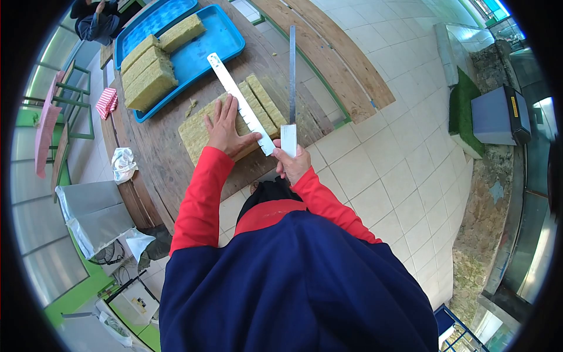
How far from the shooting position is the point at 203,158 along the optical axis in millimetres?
312

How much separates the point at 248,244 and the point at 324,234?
0.139m

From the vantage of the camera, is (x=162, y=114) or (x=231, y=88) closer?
(x=231, y=88)

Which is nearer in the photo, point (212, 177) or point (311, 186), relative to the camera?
point (212, 177)

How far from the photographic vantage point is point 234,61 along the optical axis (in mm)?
430

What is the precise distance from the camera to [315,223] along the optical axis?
320mm

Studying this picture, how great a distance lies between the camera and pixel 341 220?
34.5 cm

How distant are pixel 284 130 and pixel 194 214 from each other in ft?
0.807

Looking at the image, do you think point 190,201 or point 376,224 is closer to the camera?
point 190,201

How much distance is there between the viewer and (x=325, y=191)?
1.185ft

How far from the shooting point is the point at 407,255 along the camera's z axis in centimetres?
128.7

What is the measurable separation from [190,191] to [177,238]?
8.9 centimetres

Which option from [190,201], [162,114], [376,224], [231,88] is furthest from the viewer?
[376,224]

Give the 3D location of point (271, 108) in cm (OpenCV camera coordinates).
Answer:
(-3.5, -15.6, 38.0)

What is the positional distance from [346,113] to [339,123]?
15.26 inches

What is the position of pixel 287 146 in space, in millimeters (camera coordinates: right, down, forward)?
(2, -67, 380)

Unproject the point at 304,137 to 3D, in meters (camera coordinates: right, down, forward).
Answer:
(0.047, -0.106, 0.460)

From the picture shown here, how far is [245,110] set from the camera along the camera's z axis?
37.7 cm

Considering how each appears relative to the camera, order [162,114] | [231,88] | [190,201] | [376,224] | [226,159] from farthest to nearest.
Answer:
[376,224], [162,114], [231,88], [226,159], [190,201]

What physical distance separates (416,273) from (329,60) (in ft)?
6.622

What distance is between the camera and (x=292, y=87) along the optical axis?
0.350 meters

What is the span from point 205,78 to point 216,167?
1.027 feet

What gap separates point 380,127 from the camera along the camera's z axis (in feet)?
3.897
